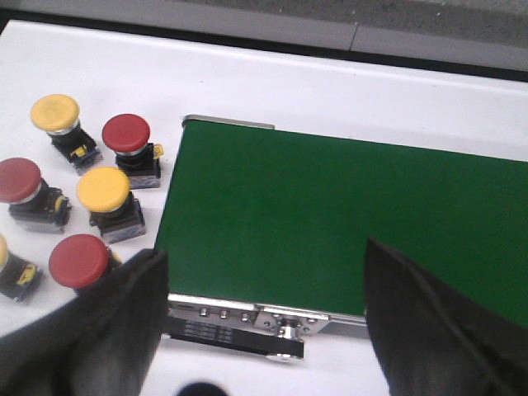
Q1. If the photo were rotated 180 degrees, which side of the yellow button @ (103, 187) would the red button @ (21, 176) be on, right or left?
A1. right

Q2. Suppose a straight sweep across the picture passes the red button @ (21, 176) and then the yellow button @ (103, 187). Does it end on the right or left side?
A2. right

